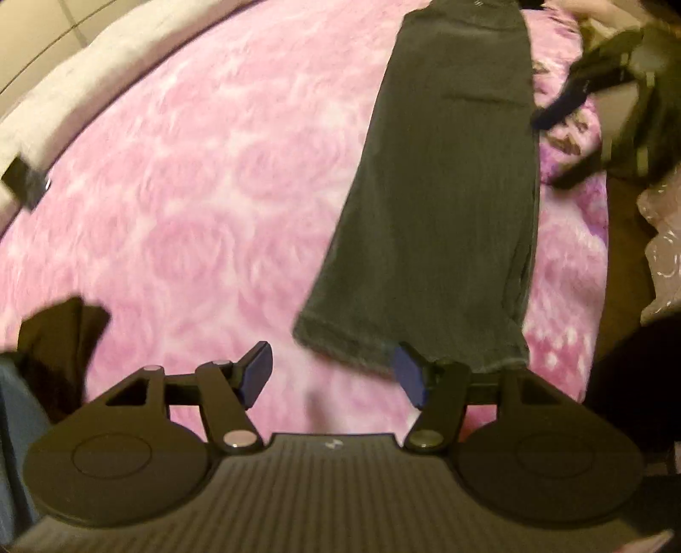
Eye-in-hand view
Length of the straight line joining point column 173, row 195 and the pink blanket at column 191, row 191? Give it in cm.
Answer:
2.3
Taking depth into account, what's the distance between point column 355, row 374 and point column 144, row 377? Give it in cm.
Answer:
13.5
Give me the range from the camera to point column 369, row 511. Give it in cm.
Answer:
4.0
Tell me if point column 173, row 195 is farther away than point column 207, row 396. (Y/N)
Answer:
Y
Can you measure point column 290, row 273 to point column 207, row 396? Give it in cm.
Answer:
16.2
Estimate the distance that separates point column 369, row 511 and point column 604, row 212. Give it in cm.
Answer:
32.1
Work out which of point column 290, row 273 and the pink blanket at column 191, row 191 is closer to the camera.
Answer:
point column 290, row 273
